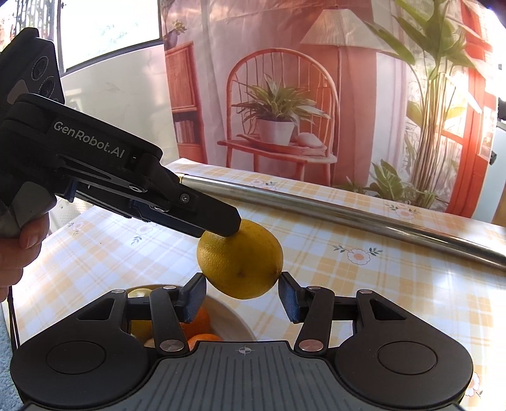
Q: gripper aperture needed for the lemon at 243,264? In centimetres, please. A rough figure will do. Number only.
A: 5
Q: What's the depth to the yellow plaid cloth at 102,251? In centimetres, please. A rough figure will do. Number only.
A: 32
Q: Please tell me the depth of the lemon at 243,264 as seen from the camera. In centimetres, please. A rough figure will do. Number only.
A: 12
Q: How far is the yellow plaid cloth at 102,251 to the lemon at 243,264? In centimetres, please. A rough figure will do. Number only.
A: 30
